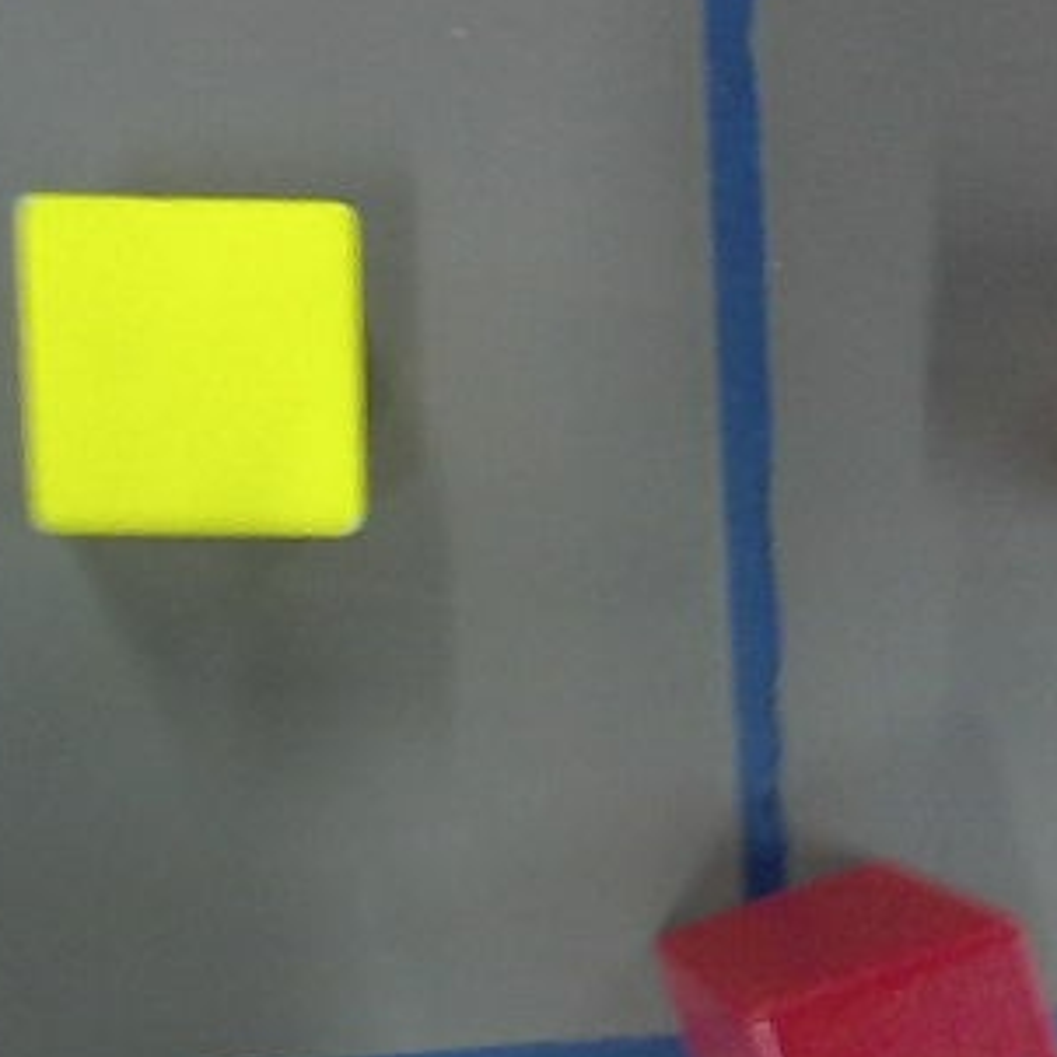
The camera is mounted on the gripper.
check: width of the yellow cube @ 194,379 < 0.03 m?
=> Nope
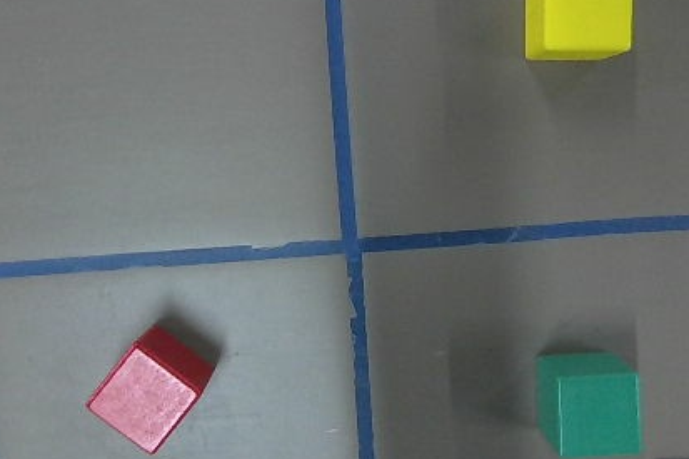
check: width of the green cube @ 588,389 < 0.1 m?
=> Yep
